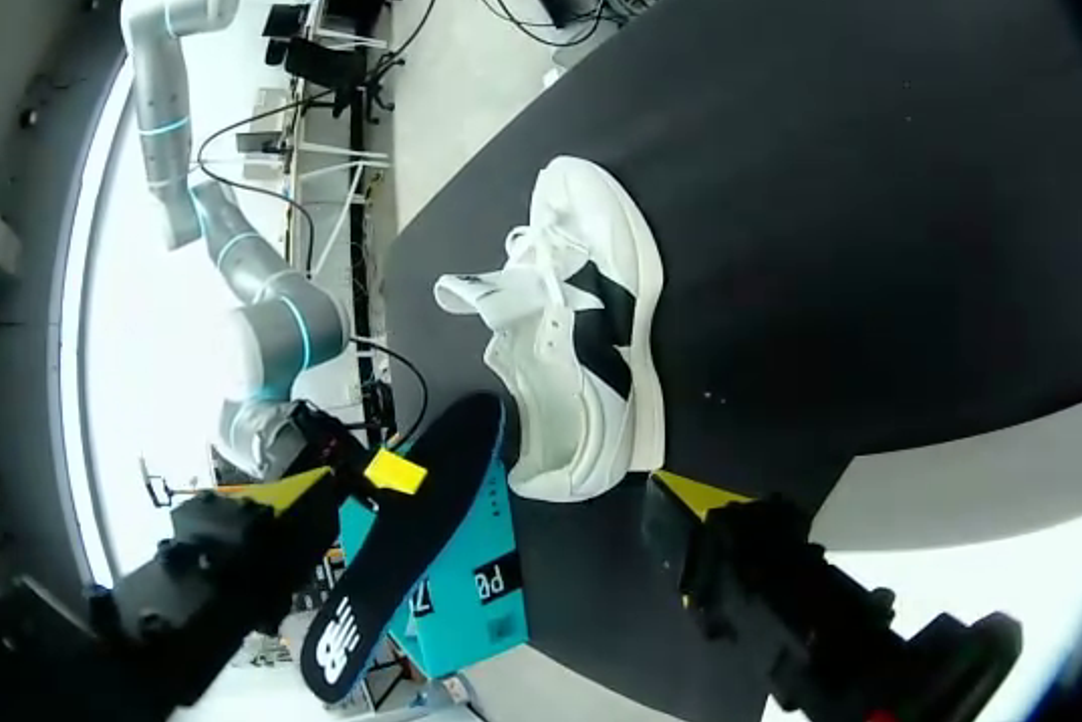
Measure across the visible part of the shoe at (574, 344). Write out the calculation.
Actual size ≈ 20.5 cm
Edges: (527, 226), (626, 473)
Apparent size = √((626 - 527)² + (473 - 226)²) = 266 px
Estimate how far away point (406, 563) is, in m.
0.226
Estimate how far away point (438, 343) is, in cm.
67.4
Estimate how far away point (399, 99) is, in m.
2.896
